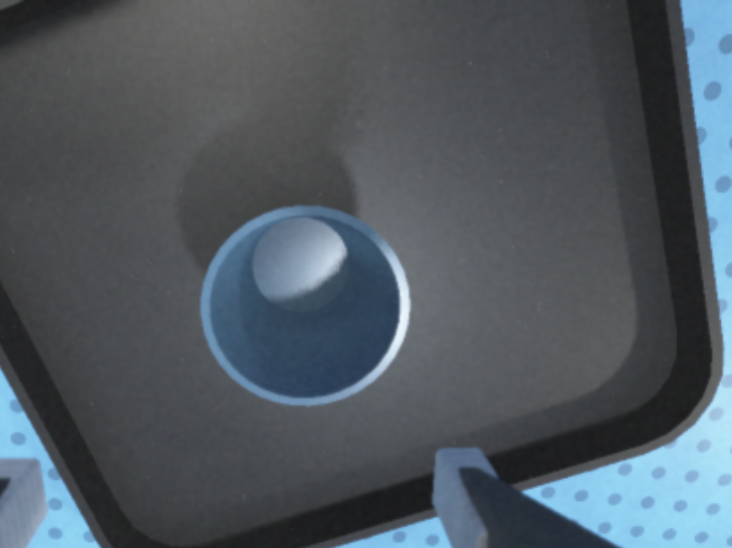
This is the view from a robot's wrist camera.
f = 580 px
1. Please estimate the fingertips' distance from the tray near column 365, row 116. Give it in centimeters. Just the number.
18.3
2. In order to align with the cup, should the arm translate left or right?
right
3. Which way should the end effector shift to line up with pixel column 640, row 507, left or right?
right
4. Is pixel column 486, row 70 on the gripper's right or left side?
right
5. Determine the axial distance between the fingertips and the cup. Give it in centimeters. Just the number.
15.6
